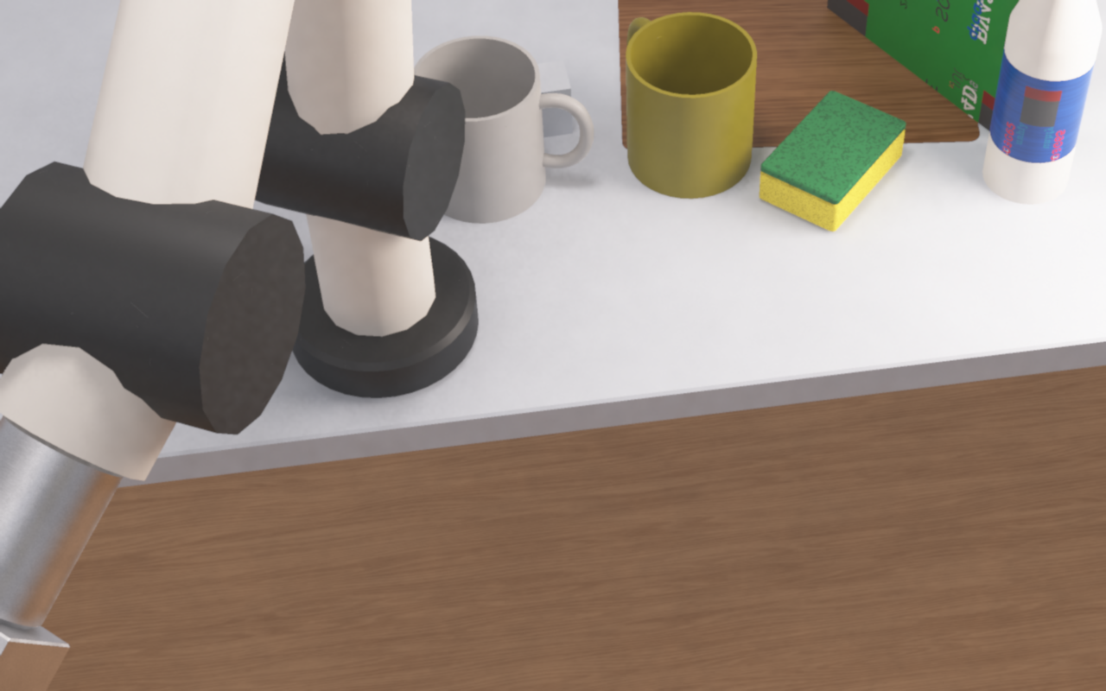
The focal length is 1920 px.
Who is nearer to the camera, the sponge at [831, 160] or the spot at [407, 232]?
the spot at [407, 232]
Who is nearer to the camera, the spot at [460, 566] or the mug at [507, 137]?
the mug at [507, 137]
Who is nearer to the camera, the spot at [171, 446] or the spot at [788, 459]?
the spot at [171, 446]
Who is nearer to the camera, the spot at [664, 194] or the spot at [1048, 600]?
the spot at [664, 194]
